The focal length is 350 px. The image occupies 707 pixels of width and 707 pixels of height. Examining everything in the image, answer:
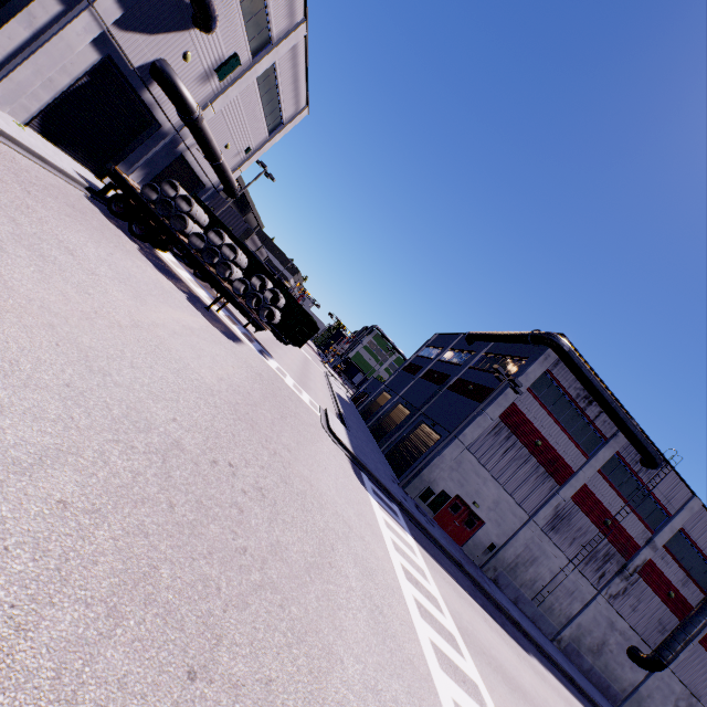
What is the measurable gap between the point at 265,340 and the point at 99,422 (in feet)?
71.8

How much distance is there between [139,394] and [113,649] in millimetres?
4148

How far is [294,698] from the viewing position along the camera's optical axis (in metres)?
3.98

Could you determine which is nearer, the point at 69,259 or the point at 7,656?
the point at 7,656

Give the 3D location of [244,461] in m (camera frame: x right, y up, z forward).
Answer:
(-2.35, -2.33, 7.64)

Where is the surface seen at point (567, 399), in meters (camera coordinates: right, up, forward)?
(14.79, -3.17, 24.45)

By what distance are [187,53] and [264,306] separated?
12.4 m

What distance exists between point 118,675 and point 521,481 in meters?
26.1

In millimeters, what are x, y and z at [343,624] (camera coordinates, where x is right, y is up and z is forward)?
(-175, -4528, 5902)

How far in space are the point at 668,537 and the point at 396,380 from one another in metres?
27.9

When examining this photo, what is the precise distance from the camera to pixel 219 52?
18125 millimetres

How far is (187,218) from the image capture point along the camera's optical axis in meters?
16.3

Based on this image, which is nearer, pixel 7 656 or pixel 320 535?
pixel 7 656

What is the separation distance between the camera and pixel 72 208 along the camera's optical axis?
11.7m

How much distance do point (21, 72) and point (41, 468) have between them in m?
16.3

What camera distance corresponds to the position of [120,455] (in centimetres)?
470

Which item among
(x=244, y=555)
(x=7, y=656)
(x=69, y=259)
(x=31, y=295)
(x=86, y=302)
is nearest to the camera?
(x=7, y=656)

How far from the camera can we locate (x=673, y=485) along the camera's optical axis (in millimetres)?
25750

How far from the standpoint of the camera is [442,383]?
108 ft

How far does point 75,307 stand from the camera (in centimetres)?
677

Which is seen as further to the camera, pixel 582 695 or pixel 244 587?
pixel 582 695

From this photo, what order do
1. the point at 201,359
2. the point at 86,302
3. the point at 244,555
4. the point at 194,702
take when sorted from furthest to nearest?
the point at 201,359, the point at 86,302, the point at 244,555, the point at 194,702

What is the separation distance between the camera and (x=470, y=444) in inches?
934
